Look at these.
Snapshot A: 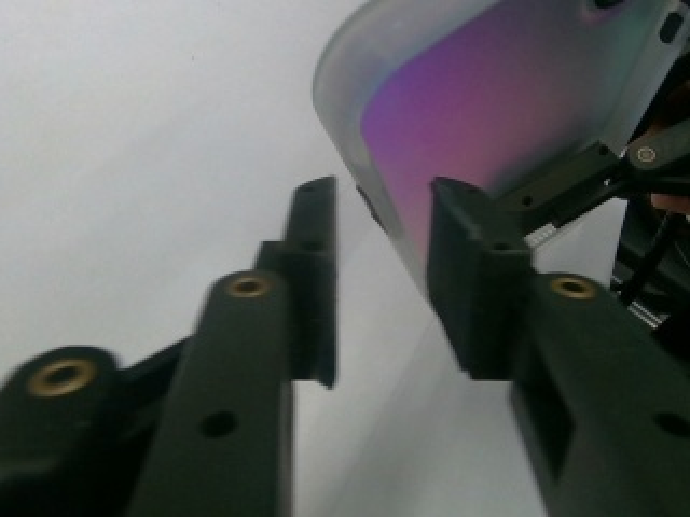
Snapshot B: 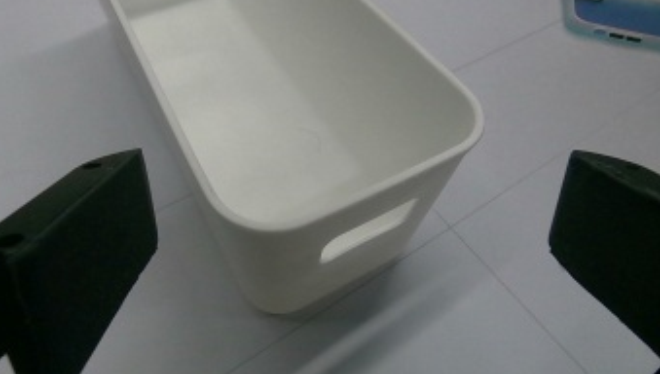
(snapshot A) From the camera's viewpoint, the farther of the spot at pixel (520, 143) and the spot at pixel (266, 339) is the spot at pixel (520, 143).
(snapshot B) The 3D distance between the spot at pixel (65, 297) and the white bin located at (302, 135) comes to 200mm.
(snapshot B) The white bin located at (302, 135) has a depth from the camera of 257mm.
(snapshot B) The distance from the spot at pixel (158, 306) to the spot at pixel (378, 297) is 104mm.
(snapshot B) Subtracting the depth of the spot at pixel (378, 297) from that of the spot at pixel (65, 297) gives -139mm.
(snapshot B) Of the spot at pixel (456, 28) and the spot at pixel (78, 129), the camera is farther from the spot at pixel (456, 28).
